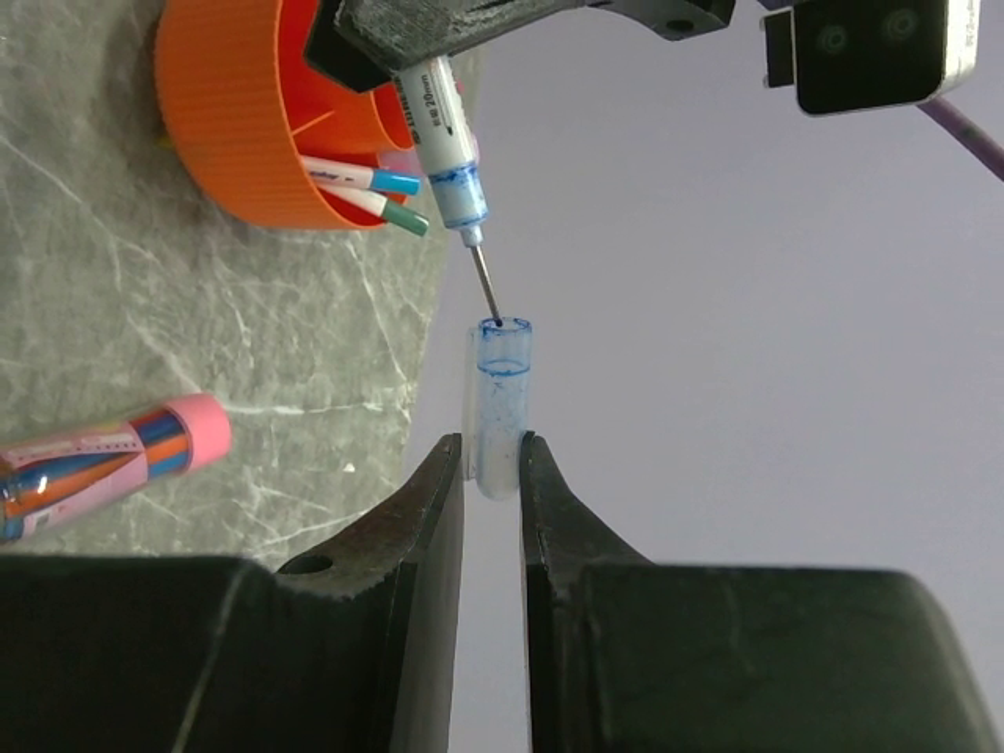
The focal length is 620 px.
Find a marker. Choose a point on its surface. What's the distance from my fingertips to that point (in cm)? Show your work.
Where the fingertips would meet: pixel (491, 449), depth ≈ 14.9 cm
Marker: pixel (371, 203), depth ≈ 37.4 cm
Forward = object depth − fingertip depth = 37.4 − 14.9 = 22.5 cm
Right of the fingertips ≈ -8.2 cm
Down from the fingertips ≈ -12.2 cm
Distance = √(forward² + right² + down²) = √(22.5² + (-8.2)² + (-12.2)²) = 26.9 cm
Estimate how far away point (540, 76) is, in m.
0.681
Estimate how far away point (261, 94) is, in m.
0.291
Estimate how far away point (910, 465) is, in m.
0.487
